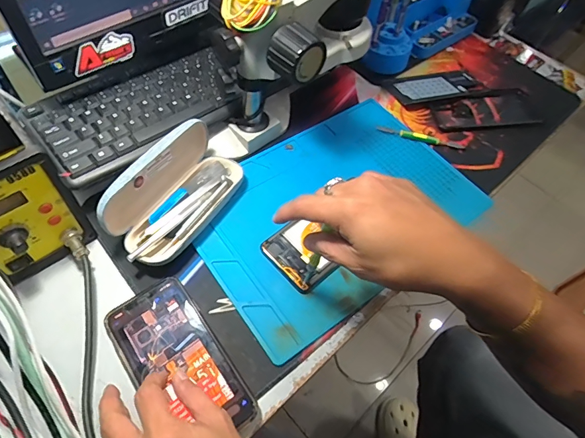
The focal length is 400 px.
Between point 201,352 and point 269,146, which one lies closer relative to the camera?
point 201,352

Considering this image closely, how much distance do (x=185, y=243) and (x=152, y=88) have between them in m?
0.210

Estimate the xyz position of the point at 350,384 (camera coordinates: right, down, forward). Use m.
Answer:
(0.150, 0.436, 1.048)

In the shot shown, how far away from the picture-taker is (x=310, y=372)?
38.1 cm

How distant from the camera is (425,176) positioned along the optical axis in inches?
20.70

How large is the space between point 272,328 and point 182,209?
16.4 centimetres

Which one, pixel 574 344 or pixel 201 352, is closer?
pixel 574 344

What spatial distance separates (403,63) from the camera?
0.617 metres

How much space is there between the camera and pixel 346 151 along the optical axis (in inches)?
21.00

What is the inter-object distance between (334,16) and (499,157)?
295mm

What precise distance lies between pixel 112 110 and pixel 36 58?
90 mm

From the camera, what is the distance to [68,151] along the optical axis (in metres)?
0.423

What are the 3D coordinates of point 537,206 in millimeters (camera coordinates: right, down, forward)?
(918, -49, 1499)

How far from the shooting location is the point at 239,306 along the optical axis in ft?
1.328

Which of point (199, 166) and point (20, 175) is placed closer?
point (20, 175)

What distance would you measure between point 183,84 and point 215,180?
136 mm

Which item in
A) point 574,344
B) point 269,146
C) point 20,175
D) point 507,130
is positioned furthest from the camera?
point 507,130

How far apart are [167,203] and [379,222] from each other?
0.856 ft

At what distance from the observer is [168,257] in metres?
0.403

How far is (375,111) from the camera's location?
1.895 feet

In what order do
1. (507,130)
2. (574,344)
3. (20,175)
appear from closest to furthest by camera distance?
(574,344) < (20,175) < (507,130)

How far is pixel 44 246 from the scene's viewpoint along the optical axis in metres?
0.399

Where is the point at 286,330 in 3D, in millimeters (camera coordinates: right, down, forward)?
(-6, 111, 396)
